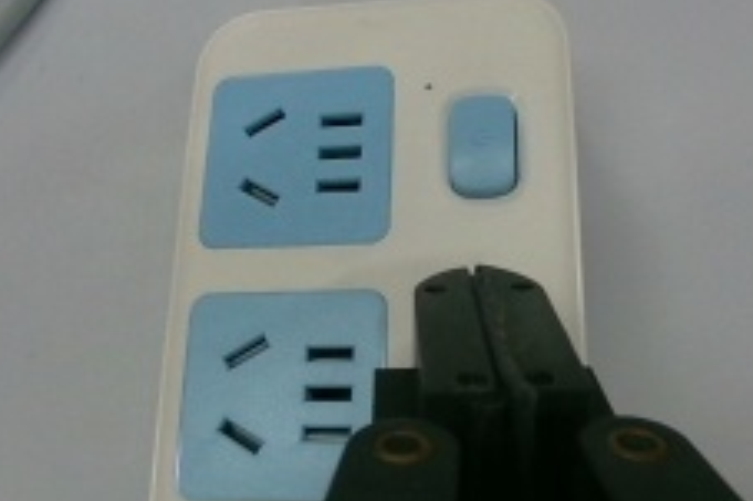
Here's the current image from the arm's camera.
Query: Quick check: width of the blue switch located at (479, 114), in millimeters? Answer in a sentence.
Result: The breadth of the blue switch located at (479, 114) is about 11 mm.
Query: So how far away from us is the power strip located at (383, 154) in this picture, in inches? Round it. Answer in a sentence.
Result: Seen from the camera, the power strip located at (383, 154) lies at a depth of 5 in.
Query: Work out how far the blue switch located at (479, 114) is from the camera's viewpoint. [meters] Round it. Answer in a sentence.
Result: The blue switch located at (479, 114) sits 0.12 m from the camera.
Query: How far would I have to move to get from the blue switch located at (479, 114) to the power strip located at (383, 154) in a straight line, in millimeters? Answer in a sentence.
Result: The blue switch located at (479, 114) and the power strip located at (383, 154) are 18 mm apart.
